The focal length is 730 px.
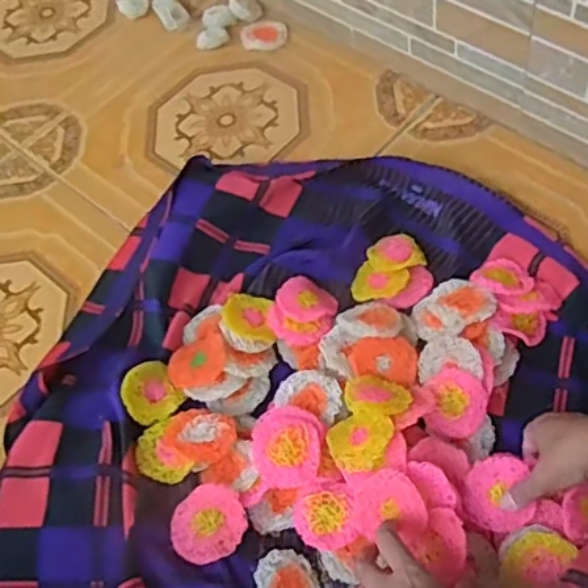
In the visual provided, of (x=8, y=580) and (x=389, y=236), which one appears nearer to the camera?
(x=8, y=580)

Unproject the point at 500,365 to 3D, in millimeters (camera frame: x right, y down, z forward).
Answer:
(201, 69, 693)

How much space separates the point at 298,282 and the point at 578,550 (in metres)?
0.380

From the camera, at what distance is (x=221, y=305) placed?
2.587 feet

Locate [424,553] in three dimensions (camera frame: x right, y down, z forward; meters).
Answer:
(0.109, 0.216, 0.596)

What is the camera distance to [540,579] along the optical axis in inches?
22.50

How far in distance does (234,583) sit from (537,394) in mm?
325

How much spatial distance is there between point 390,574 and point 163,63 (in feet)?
2.441

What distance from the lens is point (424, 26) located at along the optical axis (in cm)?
85.7

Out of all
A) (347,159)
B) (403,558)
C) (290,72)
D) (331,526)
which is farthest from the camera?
(290,72)

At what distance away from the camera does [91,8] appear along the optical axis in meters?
1.115

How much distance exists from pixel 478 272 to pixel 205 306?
11.57 inches

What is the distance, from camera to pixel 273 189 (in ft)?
2.794

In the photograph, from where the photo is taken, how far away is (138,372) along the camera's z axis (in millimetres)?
738

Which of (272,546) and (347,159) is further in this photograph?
(347,159)

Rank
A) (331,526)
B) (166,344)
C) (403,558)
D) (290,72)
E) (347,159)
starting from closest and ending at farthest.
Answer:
(403,558)
(331,526)
(166,344)
(347,159)
(290,72)

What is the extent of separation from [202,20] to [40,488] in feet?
2.202

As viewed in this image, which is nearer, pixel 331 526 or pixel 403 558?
pixel 403 558

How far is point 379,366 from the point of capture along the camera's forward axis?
0.709 metres

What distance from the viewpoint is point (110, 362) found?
768 mm

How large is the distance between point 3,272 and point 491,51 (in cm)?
61.2

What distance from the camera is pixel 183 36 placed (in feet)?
3.412

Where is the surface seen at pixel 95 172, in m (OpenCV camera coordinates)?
(-0.245, -0.150, 0.940)
